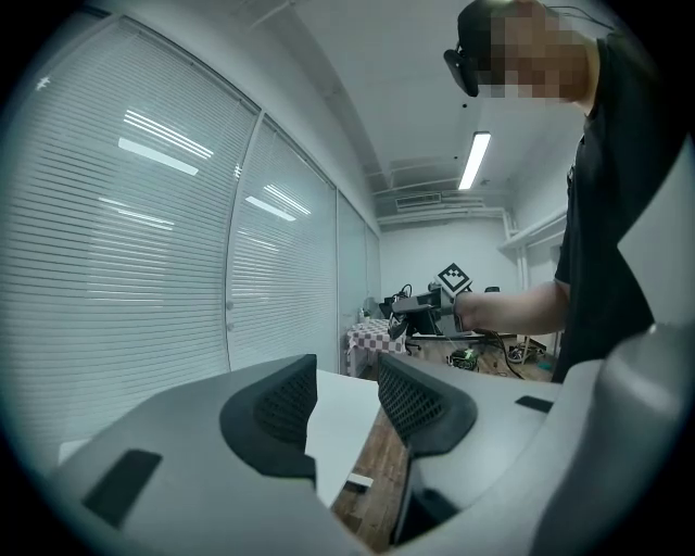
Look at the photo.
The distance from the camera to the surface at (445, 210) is 3.72 m.
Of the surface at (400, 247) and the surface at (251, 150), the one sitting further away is the surface at (400, 247).
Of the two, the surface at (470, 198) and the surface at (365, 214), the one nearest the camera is the surface at (365, 214).
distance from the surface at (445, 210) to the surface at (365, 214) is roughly 2.33 m
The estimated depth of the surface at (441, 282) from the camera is 0.32 m.
